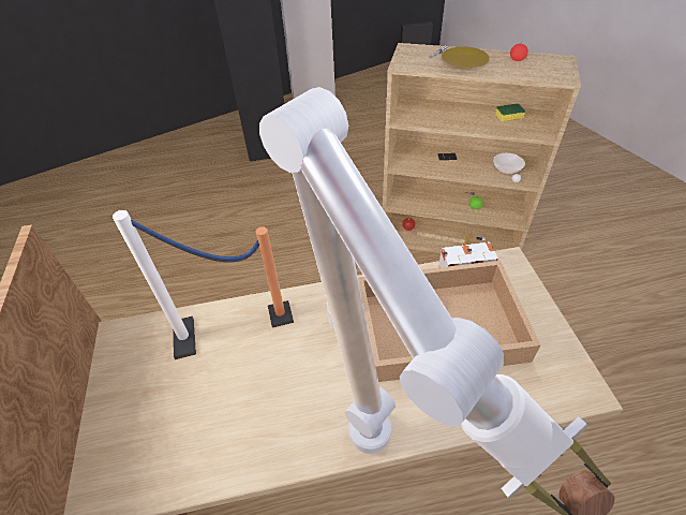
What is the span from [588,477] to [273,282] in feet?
2.411

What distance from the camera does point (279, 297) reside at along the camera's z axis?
115.0 centimetres

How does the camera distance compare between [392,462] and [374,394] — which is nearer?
[374,394]

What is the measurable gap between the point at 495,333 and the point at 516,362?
0.090 meters

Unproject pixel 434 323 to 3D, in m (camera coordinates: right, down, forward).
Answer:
(0.086, 0.062, 0.434)

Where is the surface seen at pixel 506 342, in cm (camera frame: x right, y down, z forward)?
(40.0, 20.9, 114.0)

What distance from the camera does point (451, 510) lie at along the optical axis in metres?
1.658

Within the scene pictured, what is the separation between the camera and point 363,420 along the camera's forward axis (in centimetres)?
87.3

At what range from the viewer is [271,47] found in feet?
8.517

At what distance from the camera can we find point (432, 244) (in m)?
2.516

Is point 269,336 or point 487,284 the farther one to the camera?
point 487,284

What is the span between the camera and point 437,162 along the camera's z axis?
2.206 metres

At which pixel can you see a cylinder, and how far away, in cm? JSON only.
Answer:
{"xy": [585, 495], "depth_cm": 56.4}

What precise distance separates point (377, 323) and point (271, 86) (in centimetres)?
202.8

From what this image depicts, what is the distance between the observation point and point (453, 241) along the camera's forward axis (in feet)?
8.235

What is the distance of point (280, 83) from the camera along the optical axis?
275.4cm

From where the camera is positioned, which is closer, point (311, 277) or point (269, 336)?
point (269, 336)

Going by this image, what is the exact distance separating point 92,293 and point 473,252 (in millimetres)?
2000
